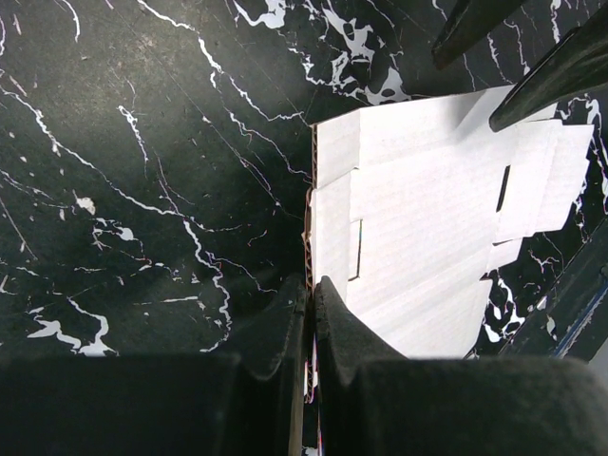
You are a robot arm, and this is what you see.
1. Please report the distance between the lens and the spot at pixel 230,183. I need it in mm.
Looks like 220 mm.
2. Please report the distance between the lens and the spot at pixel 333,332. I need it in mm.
Looks like 89 mm.
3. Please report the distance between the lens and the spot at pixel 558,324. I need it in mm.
Looks like 374 mm.
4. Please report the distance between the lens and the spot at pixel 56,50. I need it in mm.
Looks like 177 mm.
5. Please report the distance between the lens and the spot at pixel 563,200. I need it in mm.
Looks like 337 mm.
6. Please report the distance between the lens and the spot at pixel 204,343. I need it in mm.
Looks like 231 mm.
